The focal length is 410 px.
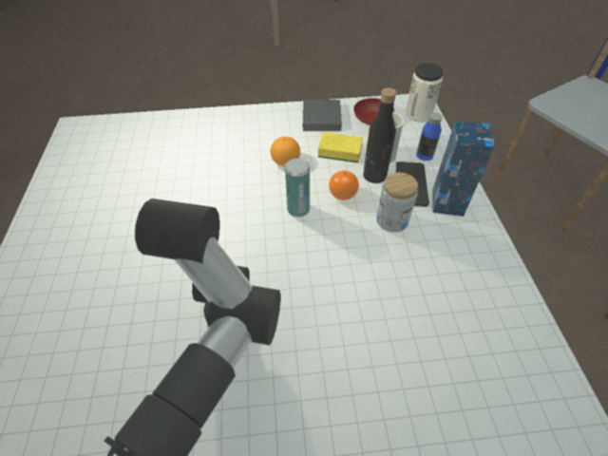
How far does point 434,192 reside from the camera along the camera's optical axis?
94.0cm

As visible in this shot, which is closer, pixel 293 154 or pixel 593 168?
pixel 293 154

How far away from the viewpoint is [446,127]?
1133mm

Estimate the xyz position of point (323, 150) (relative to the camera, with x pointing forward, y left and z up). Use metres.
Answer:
(1.035, -0.049, 0.196)

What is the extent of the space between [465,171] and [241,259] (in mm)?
491

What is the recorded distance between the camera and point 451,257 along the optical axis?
2.795 ft

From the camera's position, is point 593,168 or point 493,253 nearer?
point 493,253

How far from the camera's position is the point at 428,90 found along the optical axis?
106.8 centimetres

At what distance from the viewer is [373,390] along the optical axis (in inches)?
26.79

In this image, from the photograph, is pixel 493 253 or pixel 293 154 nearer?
pixel 493 253

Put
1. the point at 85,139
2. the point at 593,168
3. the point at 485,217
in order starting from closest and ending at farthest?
the point at 485,217, the point at 85,139, the point at 593,168

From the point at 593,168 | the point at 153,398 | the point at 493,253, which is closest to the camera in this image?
the point at 153,398

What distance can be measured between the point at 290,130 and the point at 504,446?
0.86 meters

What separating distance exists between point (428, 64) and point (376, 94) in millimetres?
1575

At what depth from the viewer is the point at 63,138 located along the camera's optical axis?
3.667 ft

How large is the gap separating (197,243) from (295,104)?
2.789 feet

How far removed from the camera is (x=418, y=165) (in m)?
1.02

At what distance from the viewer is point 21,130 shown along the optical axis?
2.38m

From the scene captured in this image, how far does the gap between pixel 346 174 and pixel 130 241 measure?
1.628ft

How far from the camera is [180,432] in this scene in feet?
1.35

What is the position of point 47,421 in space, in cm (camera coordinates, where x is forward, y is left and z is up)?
(65.4, 41.2, -31.0)

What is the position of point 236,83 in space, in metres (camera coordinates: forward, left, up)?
(2.693, 0.448, 0.955)

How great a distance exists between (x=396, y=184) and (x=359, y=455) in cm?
48.8
